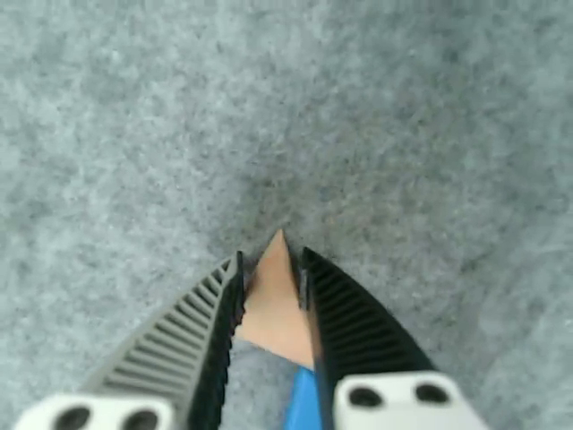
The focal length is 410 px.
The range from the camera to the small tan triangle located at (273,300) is 0.124 meters.
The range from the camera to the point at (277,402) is 0.141 meters.
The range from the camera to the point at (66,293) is 0.129 meters.
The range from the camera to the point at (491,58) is 0.118 meters.
